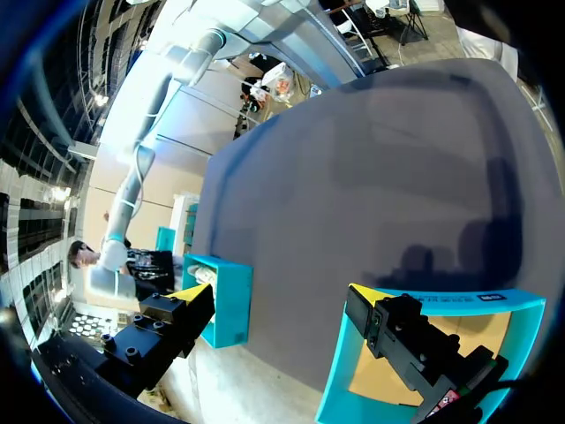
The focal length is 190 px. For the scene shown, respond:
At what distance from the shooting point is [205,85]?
2.12 metres

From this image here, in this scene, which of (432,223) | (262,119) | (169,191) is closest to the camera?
(432,223)

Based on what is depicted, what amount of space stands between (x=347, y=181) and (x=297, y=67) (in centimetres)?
77.0

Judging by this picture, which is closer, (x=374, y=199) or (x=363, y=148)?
(x=374, y=199)

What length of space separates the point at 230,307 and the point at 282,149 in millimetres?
583

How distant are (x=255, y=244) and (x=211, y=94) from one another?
2.67 meters

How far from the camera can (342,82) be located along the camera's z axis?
0.76 metres

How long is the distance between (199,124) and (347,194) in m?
2.46

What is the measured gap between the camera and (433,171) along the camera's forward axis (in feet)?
0.97

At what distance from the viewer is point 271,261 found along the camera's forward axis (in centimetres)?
57.8

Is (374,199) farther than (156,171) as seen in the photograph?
No

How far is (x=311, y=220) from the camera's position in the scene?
1.668 ft

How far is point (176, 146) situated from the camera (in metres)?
1.94

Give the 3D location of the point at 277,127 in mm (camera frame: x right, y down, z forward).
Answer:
(-13, -369, 714)

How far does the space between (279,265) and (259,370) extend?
1.78 metres

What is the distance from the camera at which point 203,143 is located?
2242mm

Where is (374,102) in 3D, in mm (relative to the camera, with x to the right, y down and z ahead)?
(273, -330, 419)

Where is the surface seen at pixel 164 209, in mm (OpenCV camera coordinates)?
(-1464, -85, 2030)

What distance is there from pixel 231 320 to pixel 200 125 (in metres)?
2.47

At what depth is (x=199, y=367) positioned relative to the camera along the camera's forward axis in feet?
7.99

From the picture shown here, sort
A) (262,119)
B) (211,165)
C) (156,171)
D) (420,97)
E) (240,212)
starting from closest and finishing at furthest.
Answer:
(420,97) < (240,212) < (211,165) < (156,171) < (262,119)

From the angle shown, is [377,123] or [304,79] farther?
[304,79]

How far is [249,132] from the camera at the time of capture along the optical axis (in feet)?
2.87
